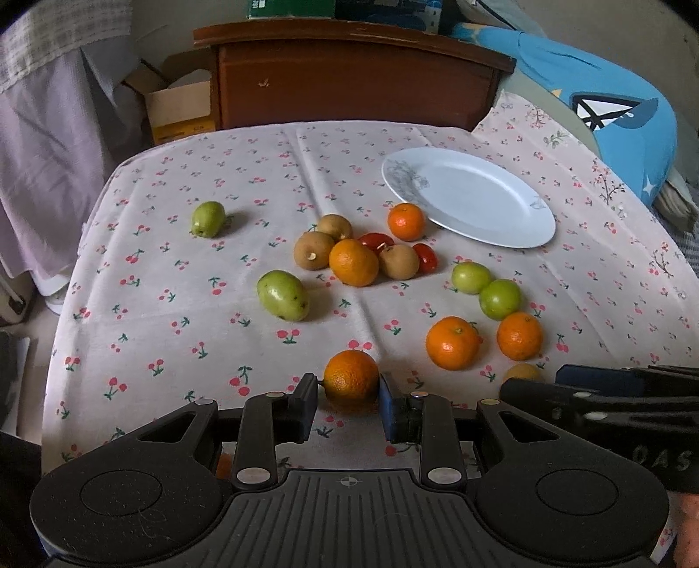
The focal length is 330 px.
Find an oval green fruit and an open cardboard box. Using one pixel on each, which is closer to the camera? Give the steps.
Oval green fruit: at (282, 295), depth ~ 18.9 cm
Open cardboard box: at (174, 109), depth ~ 43.9 cm
Depths: 18.9 < 43.9
Closer: oval green fruit
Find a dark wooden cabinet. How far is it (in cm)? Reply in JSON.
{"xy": [349, 83], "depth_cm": 39.4}
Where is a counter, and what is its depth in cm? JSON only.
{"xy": [174, 314], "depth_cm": 19.4}
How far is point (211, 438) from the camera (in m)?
0.08
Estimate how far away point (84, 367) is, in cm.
15.4
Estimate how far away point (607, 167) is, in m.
0.29
